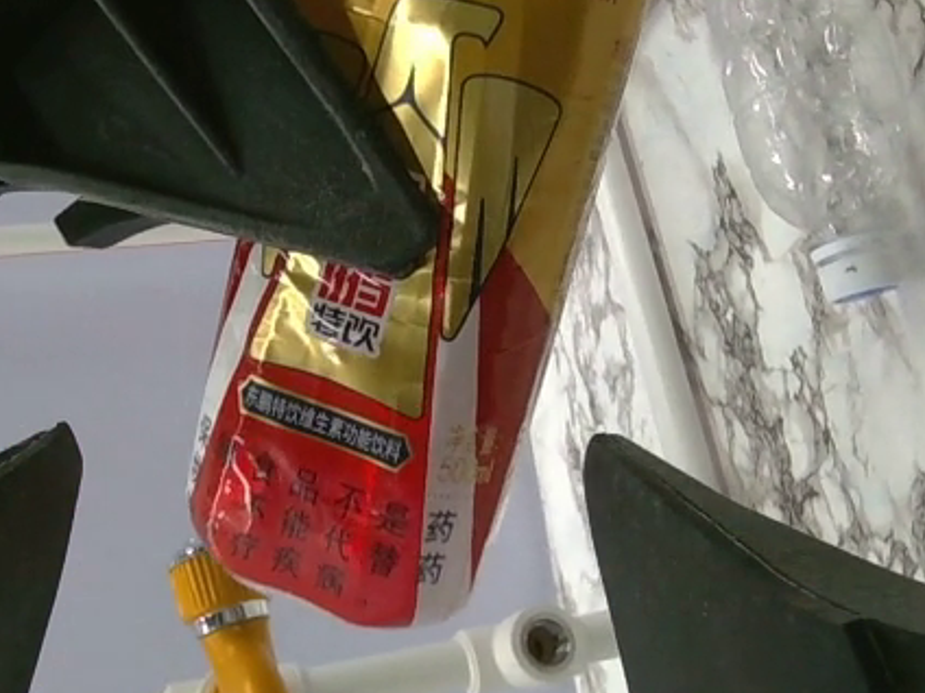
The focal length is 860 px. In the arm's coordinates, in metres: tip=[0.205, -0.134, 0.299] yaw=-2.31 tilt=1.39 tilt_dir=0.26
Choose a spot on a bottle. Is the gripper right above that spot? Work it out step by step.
Bottle: at (801, 38)
Spot straight below the gripper: (426, 447)
Error right in the image ≈ -0.254 m (as if seen from straight overhead; perspective puts the point's pixel right of the landing spot)
Error up in the image ≈ 0.080 m
Image right, in the arm's axes = (cos(yaw), sin(yaw)) = (cos(-2.31), sin(-2.31)) = (-0.674, -0.739)
Image up, in the arm's axes = (-sin(yaw), cos(yaw)) = (0.739, -0.674)
Move = error right × image right + error up × image up = -0.254 × (-0.674, -0.739) + 0.080 × (0.739, -0.674) = (0.230, 0.134) m
Goal = tip + move = (0.205, -0.134) + (0.230, 0.134) = (0.435, 0.000) m
Length of the move = √(0.230² + 0.134²) = 0.266 m
Lined up (within 0.02 m)? 0.266 ≥ 0.02, so no
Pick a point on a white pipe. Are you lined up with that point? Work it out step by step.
White pipe: at (481, 663)
Spot straight below the gripper: (426, 447)
Error right in the image ≈ -0.202 m (as if seen from straight overhead; perspective puts the point's pixel right of the landing spot)
Error up in the image ≈ -0.218 m
Image right, in the arm's axes = (cos(yaw), sin(yaw)) = (cos(-2.31), sin(-2.31)) = (-0.674, -0.739)
Image up, in the arm's axes = (-sin(yaw), cos(yaw)) = (0.739, -0.674)
Move = error right × image right + error up × image up = -0.202 × (-0.674, -0.739) + (-0.218) × (0.739, -0.674) = (-0.025, 0.296) m
Goal = tip + move = (0.205, -0.134) + (-0.025, 0.296) = (0.180, 0.162) m
Length of the move = √((-0.025)² + 0.296²) = 0.297 m
Lined up (within 0.02 m)? 0.297 ≥ 0.02, so no
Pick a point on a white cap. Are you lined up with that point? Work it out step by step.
White cap: at (854, 266)
Spot straight below the gripper: (426, 447)
Error right in the image ≈ -0.156 m (as if seen from straight overhead; perspective puts the point's pixel right of the landing spot)
Error up in the image ≈ -0.012 m (as if seen from straight overhead; perspective puts the point's pixel above the landing spot)
Image right, in the arm's axes = (cos(yaw), sin(yaw)) = (cos(-2.31), sin(-2.31)) = (-0.674, -0.739)
Image up, in the arm's axes = (-sin(yaw), cos(yaw)) = (0.739, -0.674)
Move = error right × image right + error up × image up = -0.156 × (-0.674, -0.739) + (-0.012) × (0.739, -0.674) = (0.096, 0.123) m
Goal = tip + move = (0.205, -0.134) + (0.096, 0.123) = (0.301, -0.011) m
Length of the move = √(0.096² + 0.123²) = 0.156 m
Lined up (within 0.02 m)? 0.156 ≥ 0.02, so no
